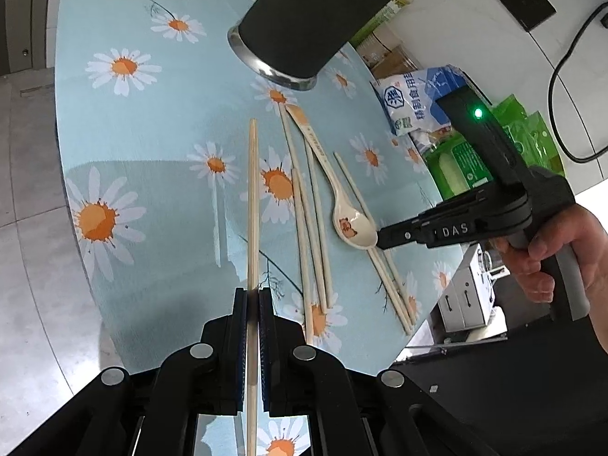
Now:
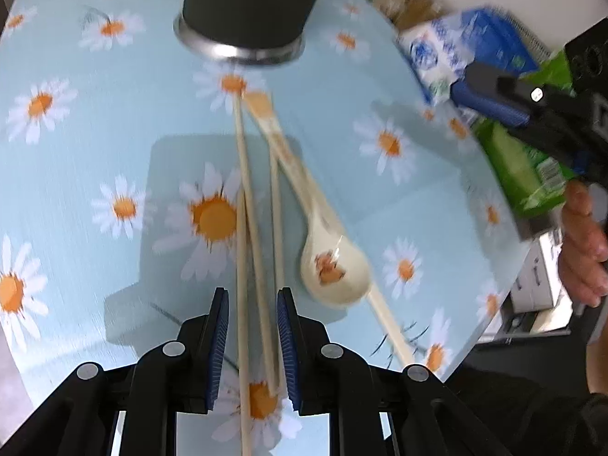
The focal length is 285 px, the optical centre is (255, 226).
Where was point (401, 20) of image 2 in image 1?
[378, 69]
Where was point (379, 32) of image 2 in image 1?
[362, 77]
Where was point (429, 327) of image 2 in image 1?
[406, 282]
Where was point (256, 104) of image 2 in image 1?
[295, 114]
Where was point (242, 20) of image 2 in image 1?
[294, 52]
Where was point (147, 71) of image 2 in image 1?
[216, 69]
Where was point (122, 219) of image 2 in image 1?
[215, 172]
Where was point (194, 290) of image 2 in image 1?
[270, 230]
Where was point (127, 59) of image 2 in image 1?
[198, 55]
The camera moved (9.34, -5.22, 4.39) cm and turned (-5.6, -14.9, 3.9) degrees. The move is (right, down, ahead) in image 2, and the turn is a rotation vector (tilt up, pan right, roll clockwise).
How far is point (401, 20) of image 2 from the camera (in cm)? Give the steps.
Same point in image 1: (378, 69)
Lens distortion: too large to triangulate
Estimated depth ≈ 26.7 cm
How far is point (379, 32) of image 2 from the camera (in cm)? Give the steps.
Same point in image 1: (362, 77)
Lens distortion: too large to triangulate
Estimated depth ≈ 27.1 cm
